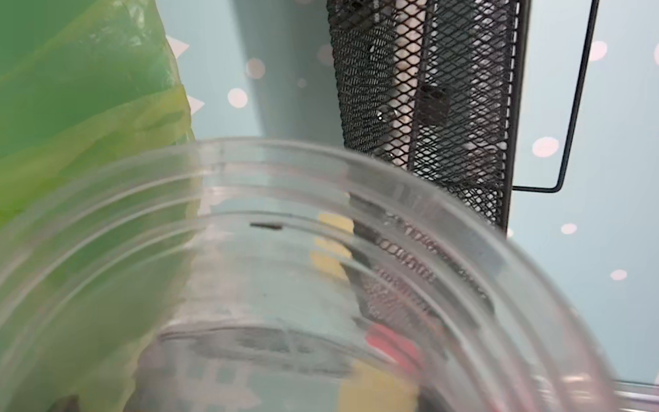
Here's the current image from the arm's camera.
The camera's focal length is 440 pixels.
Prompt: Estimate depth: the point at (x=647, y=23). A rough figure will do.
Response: Roughly 39 centimetres.

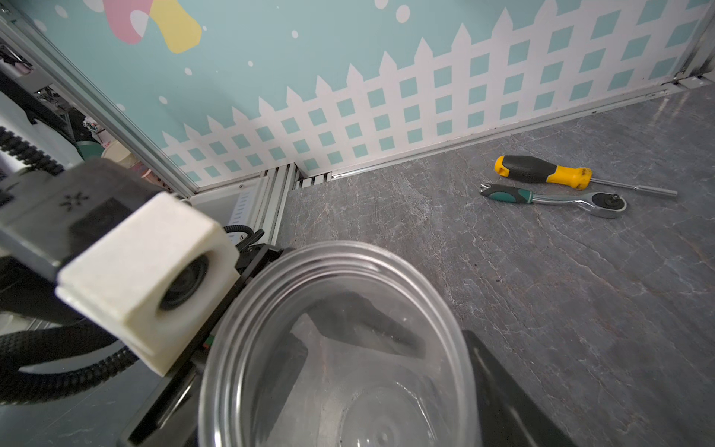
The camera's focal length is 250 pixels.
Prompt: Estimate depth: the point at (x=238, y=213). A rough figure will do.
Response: Roughly 53 centimetres.

